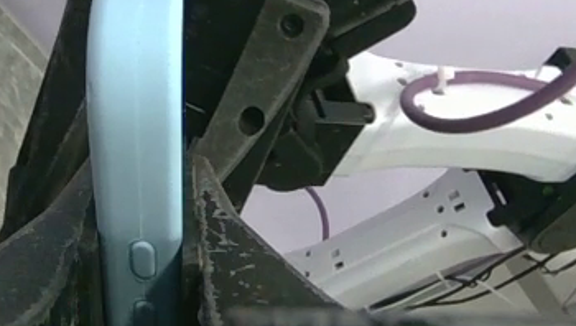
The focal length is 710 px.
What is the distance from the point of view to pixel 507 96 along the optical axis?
455mm

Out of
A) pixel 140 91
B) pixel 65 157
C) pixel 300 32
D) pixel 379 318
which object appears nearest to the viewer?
pixel 379 318

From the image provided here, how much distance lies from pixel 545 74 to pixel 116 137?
44.4cm

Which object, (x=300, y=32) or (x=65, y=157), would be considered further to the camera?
(x=300, y=32)

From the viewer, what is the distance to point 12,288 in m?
0.077

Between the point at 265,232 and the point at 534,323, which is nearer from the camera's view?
the point at 534,323

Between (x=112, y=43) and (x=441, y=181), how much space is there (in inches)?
20.04

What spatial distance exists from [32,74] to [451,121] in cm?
48.1

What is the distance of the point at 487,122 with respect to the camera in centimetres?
42.9

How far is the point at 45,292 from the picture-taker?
0.077m

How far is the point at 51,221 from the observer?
0.327 ft

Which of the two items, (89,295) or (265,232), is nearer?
(89,295)

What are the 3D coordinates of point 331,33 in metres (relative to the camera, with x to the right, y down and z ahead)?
(0.019, -0.058, 0.320)

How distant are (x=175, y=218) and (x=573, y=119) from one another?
42.8 centimetres

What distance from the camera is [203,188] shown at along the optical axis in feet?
0.384

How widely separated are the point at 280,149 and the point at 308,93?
0.031 meters

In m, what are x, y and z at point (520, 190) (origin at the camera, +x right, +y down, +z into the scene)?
(0.158, 0.017, 0.523)

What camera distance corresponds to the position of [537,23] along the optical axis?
0.801m

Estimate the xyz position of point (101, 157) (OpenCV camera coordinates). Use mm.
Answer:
(-23, -1, 87)

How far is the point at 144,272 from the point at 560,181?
45.5 centimetres

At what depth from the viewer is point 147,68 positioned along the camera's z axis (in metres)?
0.083

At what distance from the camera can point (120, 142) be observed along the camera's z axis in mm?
86

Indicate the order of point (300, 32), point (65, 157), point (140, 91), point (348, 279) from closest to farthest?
1. point (140, 91)
2. point (65, 157)
3. point (300, 32)
4. point (348, 279)
